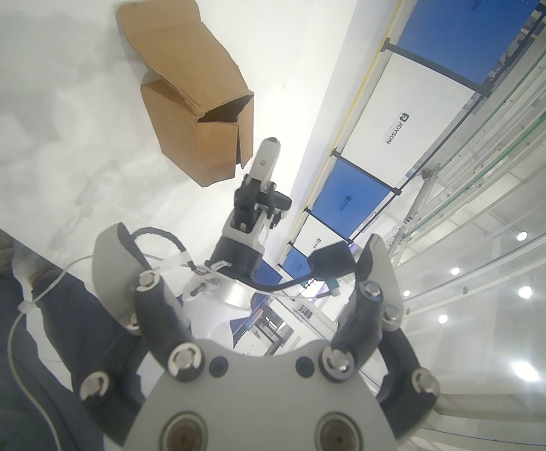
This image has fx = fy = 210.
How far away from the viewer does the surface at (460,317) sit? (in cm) 420.6
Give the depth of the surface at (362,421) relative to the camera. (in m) 0.049
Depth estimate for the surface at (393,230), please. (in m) 5.782
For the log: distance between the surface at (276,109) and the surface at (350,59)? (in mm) 2214
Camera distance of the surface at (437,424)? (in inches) 166.3
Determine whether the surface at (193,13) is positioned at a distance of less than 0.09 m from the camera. No.
